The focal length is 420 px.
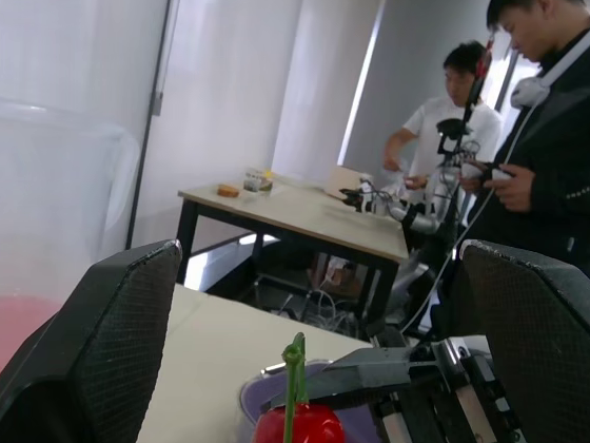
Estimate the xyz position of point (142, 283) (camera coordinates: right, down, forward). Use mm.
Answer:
(-29, 12, 77)

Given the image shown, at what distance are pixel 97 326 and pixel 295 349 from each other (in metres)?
0.072

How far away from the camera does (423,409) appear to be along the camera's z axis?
15.4 centimetres

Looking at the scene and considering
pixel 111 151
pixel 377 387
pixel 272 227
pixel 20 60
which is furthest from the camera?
pixel 272 227

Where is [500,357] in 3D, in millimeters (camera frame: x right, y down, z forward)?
(42, 28, 85)

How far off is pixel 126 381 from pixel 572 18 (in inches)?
49.58

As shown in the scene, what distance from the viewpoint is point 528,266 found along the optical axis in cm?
7.7

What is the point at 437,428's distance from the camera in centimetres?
14.9

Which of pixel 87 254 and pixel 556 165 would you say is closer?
pixel 87 254

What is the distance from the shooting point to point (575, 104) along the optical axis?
36.74 inches

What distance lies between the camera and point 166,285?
0.090 meters

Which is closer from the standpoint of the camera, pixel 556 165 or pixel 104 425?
pixel 104 425

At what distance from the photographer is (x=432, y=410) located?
153 mm

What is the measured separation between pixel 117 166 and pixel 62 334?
43.2 cm

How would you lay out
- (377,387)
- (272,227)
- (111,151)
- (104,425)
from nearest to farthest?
(104,425) < (377,387) < (111,151) < (272,227)

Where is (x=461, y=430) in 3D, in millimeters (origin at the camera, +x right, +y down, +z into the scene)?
(58, 73, 143)

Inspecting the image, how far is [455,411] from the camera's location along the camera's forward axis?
14.8cm

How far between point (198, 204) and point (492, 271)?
1.345 m

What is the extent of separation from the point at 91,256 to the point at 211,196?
101.4cm

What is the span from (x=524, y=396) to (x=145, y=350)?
0.071 metres

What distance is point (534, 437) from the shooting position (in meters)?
0.073

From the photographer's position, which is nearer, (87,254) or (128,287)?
(128,287)

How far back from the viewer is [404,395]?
157 millimetres
